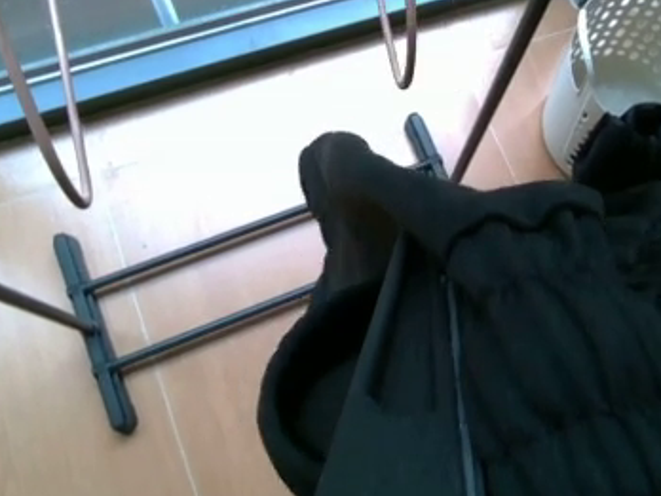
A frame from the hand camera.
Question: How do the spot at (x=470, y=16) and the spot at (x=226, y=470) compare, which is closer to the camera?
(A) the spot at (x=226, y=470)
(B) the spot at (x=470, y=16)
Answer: A

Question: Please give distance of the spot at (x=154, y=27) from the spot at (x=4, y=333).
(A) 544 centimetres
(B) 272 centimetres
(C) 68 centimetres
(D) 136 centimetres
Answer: C

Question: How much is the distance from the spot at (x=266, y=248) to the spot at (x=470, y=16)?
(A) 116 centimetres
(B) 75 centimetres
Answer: B

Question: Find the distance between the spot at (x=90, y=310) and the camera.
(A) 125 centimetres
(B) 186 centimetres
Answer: A

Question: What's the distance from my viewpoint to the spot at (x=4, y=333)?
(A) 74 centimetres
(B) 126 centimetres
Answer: B

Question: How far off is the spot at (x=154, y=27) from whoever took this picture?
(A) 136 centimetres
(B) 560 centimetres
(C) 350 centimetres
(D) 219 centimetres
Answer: A

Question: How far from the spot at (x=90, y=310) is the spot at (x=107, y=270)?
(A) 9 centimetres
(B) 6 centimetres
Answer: A

